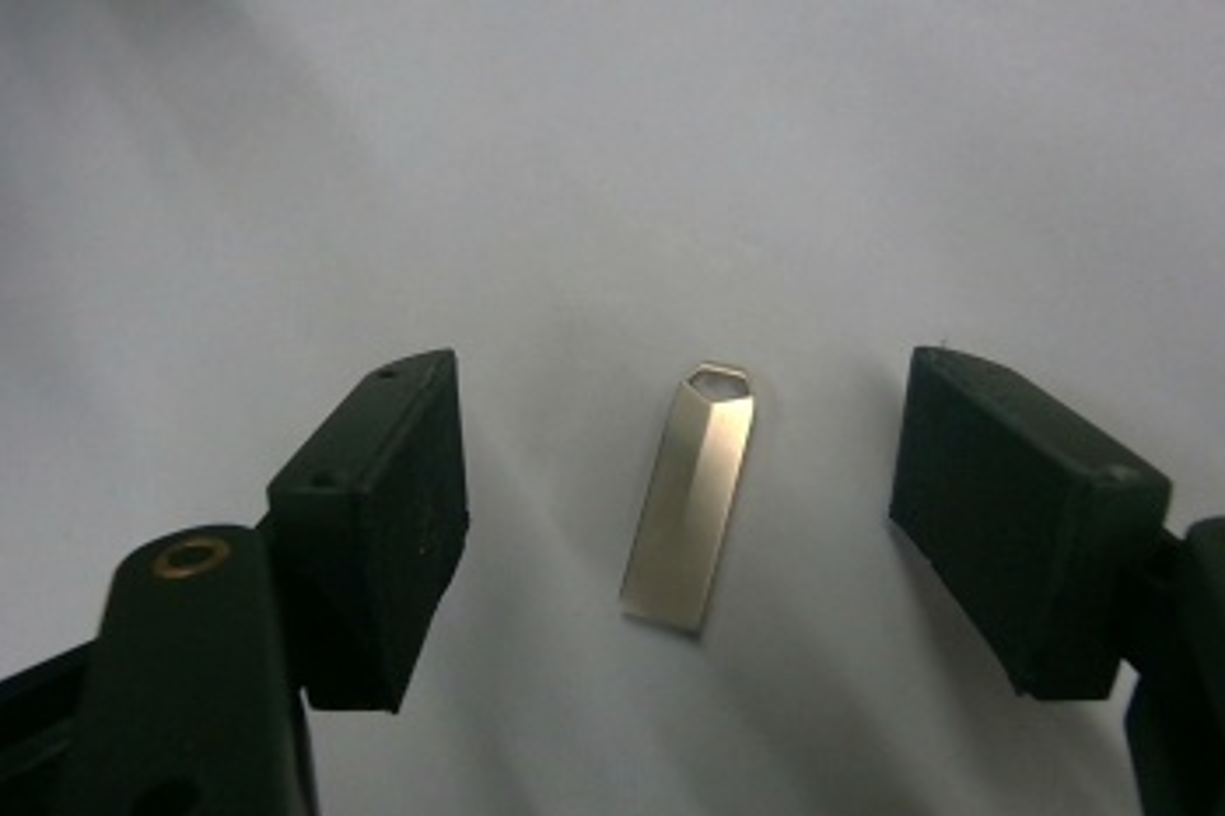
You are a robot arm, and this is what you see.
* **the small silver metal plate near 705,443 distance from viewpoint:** 11.2 cm.
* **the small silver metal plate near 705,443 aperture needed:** 1.2 cm.
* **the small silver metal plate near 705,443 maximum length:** 3.8 cm.
